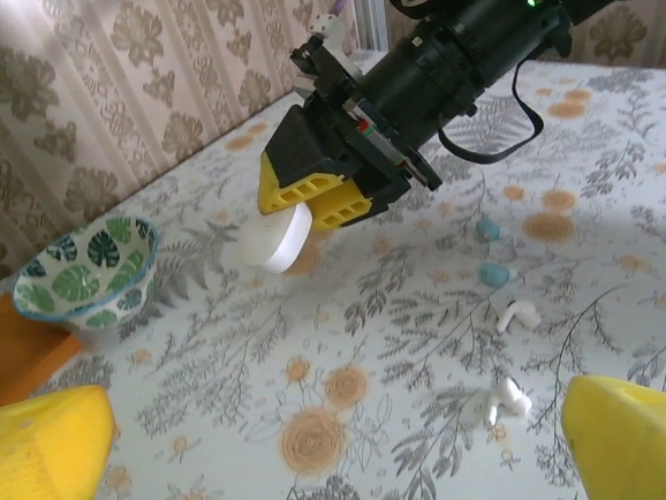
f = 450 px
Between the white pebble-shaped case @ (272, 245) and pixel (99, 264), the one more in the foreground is the white pebble-shaped case @ (272, 245).
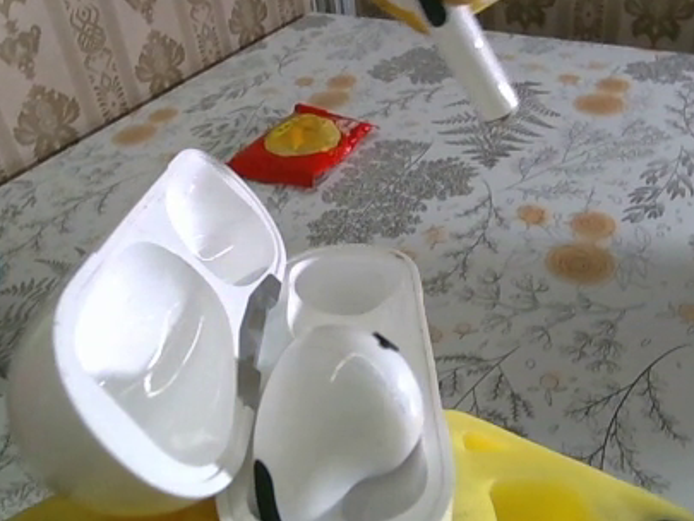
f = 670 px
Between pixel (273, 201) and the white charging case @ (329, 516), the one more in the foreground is the white charging case @ (329, 516).
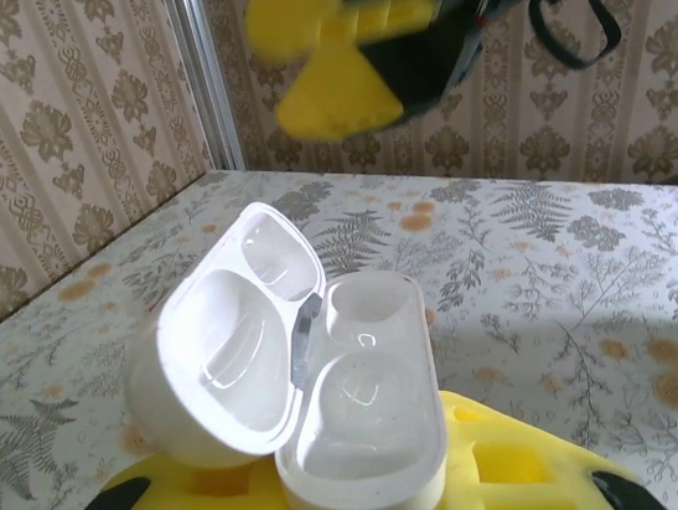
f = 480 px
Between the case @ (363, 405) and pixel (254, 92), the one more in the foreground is the case @ (363, 405).
